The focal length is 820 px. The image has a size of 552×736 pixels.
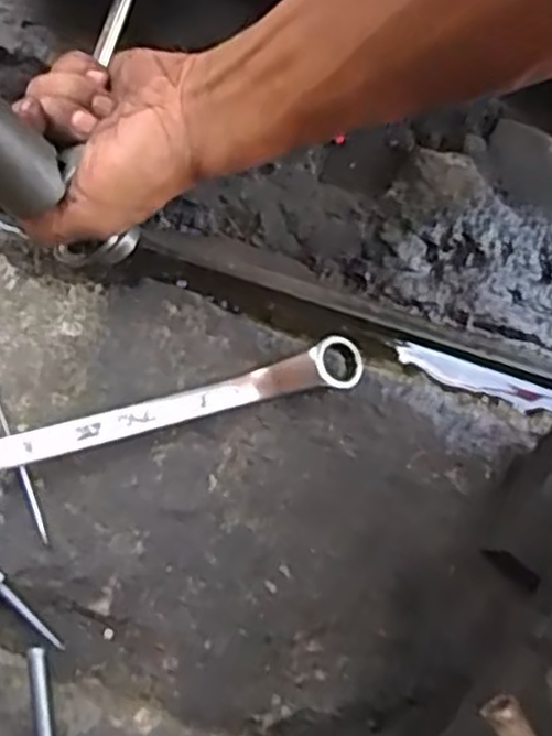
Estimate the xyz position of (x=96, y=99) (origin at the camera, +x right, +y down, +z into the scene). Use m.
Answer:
(-0.090, -0.136, 0.396)

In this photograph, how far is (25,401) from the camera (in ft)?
1.373

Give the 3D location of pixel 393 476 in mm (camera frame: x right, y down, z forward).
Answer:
(59, 54, 447)

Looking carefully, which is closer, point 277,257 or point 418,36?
point 418,36

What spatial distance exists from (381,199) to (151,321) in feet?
0.528

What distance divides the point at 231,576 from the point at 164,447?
7.2 centimetres

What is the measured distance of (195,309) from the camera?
44.3 centimetres

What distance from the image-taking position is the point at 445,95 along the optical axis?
33.4 centimetres

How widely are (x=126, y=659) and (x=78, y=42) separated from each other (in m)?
0.340

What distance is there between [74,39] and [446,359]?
0.281m

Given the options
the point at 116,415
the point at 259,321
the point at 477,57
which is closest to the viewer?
the point at 477,57

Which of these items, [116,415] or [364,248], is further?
[364,248]

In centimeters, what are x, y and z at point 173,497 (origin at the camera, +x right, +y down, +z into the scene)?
(-5.4, 6.5, 42.7)

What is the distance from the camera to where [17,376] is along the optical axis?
42.0 centimetres

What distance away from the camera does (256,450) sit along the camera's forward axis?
0.439 meters

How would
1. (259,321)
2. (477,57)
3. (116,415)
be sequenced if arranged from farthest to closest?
(259,321), (116,415), (477,57)

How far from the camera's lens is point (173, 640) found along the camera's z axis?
419mm

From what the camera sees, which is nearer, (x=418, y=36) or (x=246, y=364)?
(x=418, y=36)

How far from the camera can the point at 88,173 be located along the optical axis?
369 millimetres

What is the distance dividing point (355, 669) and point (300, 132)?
260 millimetres

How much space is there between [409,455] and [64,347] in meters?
0.189

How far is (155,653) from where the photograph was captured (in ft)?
1.377

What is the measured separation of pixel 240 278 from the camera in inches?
18.09
